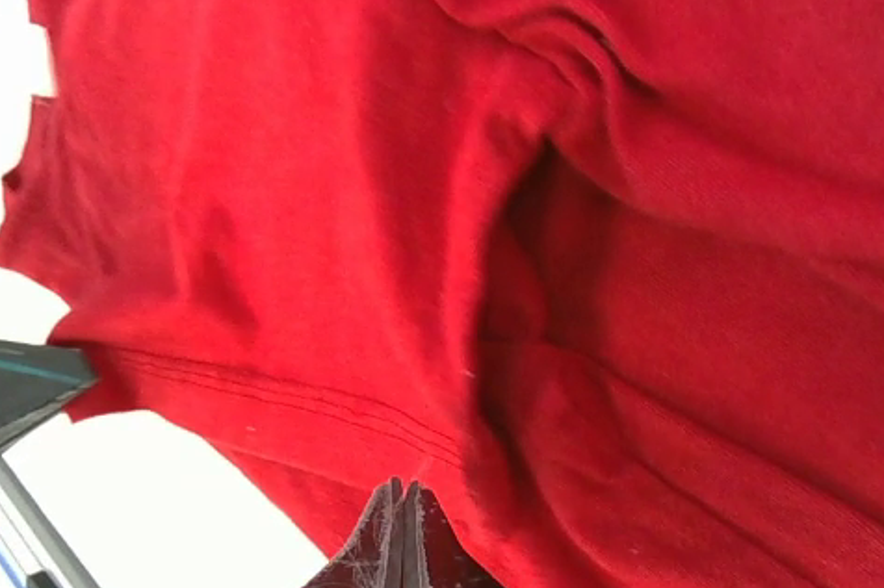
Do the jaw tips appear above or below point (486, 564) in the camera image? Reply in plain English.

The jaw tips appear above point (486, 564) in the camera image.

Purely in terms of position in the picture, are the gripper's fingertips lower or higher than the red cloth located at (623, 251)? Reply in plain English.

The gripper's fingertips are lower in the picture.

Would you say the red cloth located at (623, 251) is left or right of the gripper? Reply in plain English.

From the hand's current position, the red cloth is to the right.

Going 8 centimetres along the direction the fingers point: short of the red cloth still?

No.

